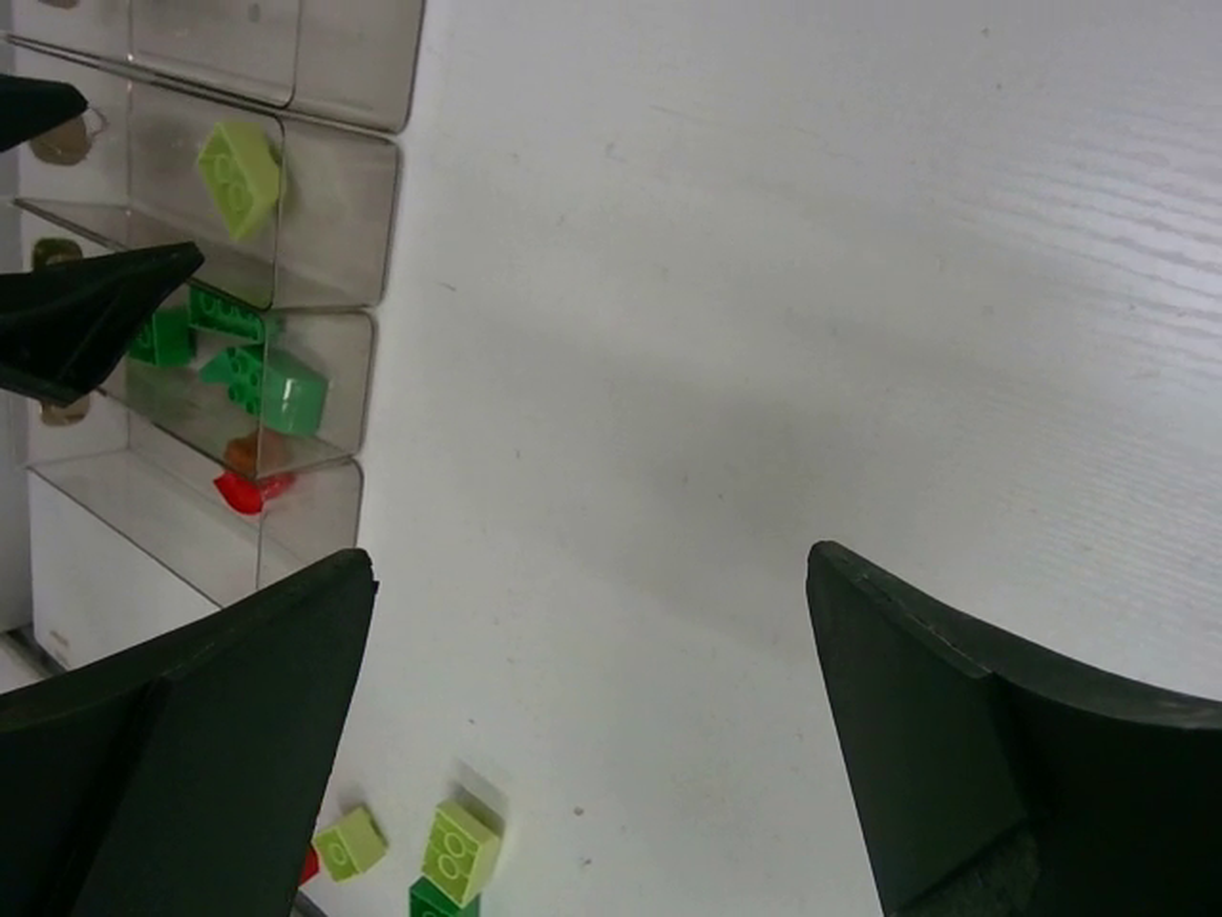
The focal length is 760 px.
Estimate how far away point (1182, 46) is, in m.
0.195
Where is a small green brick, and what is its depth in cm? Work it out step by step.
Location: (350, 845)
Endpoints: (324, 864), (377, 829)
Size in pixels = sqrt((377 - 324)^2 + (864 - 829)^2) = 64 px
Actual size: about 3.8 cm
Distance = focal length * actual size / size in pixels = 760 * 3.8 / 64 = 45.1 cm
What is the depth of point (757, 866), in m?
0.312
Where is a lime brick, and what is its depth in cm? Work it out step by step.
Location: (235, 163)
Endpoints: (218, 123), (264, 221)
Size in pixels = sqrt((264 - 218)^2 + (221 - 123)^2) = 108 px
Actual size: about 4.9 cm
Distance = focal length * actual size / size in pixels = 760 * 4.9 / 108 = 34.5 cm
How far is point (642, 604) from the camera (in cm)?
31.6
